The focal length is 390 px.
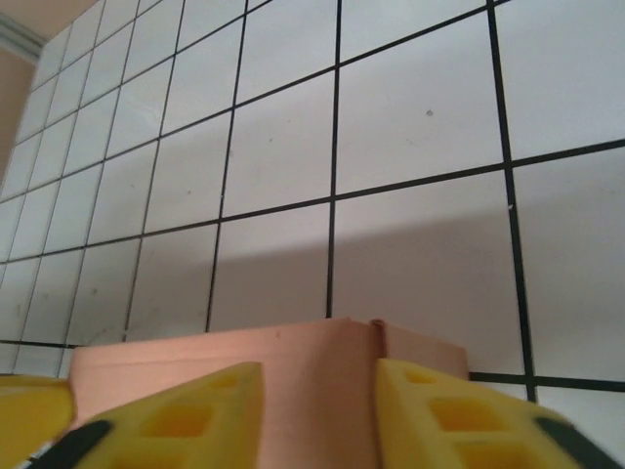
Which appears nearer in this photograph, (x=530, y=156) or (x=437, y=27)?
(x=530, y=156)

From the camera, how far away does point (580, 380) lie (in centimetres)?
15.2

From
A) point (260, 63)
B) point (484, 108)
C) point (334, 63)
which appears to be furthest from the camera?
point (260, 63)

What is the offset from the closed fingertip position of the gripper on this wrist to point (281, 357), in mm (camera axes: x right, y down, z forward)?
(-11, -1, 16)

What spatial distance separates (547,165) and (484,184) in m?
0.028

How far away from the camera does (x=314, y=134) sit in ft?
0.870

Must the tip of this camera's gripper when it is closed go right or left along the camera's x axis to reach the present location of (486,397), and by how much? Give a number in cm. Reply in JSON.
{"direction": "right", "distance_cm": 3.0}

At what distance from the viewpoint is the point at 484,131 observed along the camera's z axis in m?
0.200

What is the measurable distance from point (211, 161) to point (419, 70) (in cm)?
17.7

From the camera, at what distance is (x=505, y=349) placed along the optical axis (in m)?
0.169

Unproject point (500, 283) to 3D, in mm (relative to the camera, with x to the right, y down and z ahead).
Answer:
(87, 21, 177)

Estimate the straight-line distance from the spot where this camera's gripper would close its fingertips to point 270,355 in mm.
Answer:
23

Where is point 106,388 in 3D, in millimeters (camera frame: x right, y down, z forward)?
(-81, 59, 151)

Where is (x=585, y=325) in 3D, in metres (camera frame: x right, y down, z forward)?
(0.112, 0.036, 0.156)

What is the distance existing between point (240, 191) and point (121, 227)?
15.5 cm

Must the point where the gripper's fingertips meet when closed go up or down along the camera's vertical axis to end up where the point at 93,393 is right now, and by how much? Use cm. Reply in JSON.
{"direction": "down", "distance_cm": 2.9}

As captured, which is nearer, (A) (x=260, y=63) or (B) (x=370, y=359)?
(B) (x=370, y=359)

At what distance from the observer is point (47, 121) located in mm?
564

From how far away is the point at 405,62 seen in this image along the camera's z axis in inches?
9.42

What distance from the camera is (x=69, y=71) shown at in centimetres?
56.7

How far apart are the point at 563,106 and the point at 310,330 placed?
0.548ft

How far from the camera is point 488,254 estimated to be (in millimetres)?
183

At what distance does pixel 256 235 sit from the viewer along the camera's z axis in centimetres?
27.0

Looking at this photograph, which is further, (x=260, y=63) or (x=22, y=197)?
(x=22, y=197)

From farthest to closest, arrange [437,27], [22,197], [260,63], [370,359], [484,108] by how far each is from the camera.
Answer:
[22,197] → [260,63] → [437,27] → [484,108] → [370,359]

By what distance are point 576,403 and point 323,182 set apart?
172 mm

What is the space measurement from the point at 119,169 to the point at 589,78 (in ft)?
1.318
